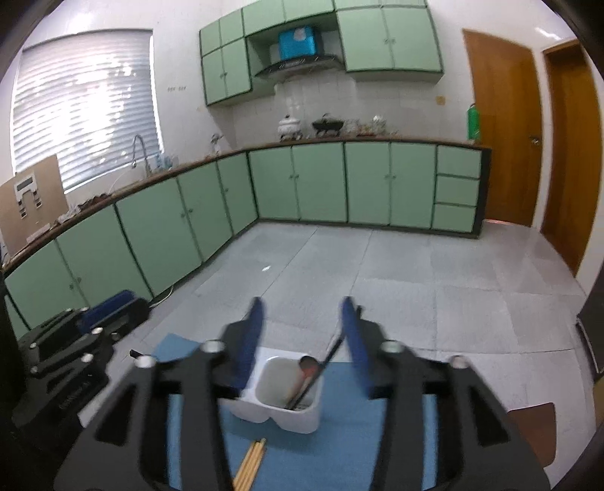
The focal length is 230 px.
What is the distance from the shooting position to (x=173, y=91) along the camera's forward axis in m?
1.614

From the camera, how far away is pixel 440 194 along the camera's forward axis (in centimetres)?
154.1

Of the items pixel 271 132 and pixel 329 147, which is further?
pixel 271 132

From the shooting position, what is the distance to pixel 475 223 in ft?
4.927

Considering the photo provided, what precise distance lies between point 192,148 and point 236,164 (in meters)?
0.593

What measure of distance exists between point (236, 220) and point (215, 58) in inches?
70.95

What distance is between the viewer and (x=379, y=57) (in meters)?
1.256

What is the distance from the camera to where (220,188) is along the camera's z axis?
5.842 feet

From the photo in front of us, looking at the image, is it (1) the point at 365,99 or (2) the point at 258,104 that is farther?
(2) the point at 258,104

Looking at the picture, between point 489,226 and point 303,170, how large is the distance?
191.2cm

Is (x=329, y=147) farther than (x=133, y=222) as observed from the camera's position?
Yes

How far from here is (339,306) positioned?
3.932 ft

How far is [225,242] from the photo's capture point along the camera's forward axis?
75.21 inches

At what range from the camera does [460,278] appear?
3.975ft

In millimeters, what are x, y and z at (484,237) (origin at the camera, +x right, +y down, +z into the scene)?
(1602, -89, 1587)

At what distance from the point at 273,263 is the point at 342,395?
1.365 metres

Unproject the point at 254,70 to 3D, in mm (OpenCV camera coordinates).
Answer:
(-478, -1716, 1741)

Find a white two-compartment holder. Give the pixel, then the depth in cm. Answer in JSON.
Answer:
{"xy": [306, 417], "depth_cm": 21.1}

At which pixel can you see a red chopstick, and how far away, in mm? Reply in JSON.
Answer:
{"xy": [308, 374], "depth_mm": 235}

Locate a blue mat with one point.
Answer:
(340, 446)

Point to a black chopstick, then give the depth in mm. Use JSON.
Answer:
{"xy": [325, 363], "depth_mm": 227}
